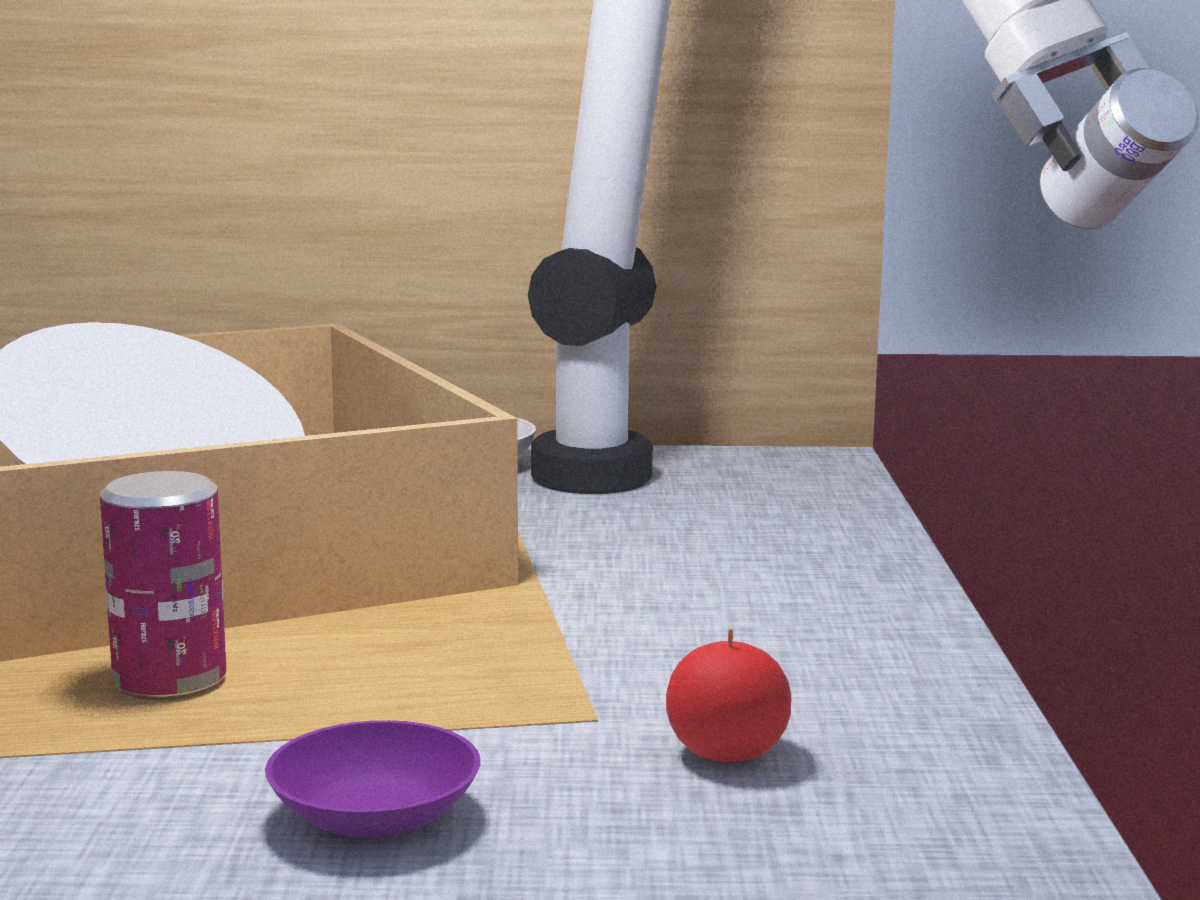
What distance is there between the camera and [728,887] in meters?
0.778

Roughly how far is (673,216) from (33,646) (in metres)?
0.768

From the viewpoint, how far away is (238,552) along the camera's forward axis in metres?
1.089

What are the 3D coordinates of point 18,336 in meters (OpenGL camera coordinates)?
(-0.556, 0.108, -1.617)

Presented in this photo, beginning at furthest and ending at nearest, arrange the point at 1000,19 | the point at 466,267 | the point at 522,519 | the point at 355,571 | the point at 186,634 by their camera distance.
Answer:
the point at 466,267
the point at 522,519
the point at 1000,19
the point at 355,571
the point at 186,634

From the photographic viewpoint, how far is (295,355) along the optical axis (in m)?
1.481

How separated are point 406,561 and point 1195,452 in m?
3.685

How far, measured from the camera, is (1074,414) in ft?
15.859

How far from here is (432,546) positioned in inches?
45.24

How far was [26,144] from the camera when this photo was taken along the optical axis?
61.91 inches

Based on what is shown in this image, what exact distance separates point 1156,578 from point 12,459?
259.6cm

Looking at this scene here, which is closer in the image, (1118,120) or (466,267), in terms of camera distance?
(1118,120)

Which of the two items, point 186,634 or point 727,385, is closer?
point 186,634

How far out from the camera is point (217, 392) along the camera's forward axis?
51.08 inches

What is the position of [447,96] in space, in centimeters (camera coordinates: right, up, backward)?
(-14.1, 32.6, -156.2)

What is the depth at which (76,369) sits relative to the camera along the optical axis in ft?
4.127

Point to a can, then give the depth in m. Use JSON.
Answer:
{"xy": [163, 584], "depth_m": 0.960}

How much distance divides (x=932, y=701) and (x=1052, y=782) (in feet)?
0.379
